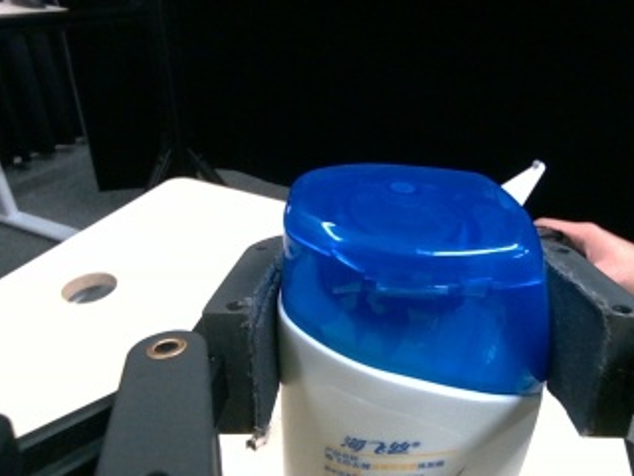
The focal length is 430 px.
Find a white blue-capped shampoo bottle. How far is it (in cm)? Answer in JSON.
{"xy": [413, 326], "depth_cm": 7.1}
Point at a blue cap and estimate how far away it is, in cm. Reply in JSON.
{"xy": [413, 284], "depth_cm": 7.0}
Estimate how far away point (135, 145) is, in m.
1.52
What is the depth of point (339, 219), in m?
0.08
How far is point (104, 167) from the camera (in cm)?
151.8
